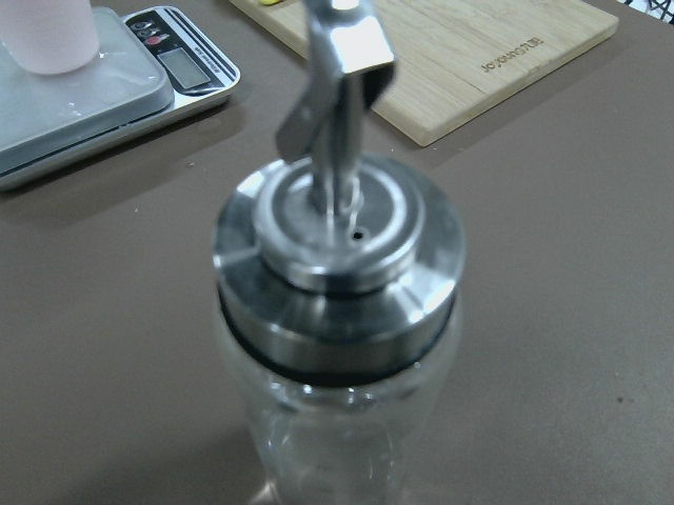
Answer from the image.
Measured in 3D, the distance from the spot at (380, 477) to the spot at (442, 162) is 235mm.
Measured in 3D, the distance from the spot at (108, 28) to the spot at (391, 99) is 228mm.
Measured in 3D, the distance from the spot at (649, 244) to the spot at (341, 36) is 300mm.
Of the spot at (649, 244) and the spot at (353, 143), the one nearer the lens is the spot at (353, 143).
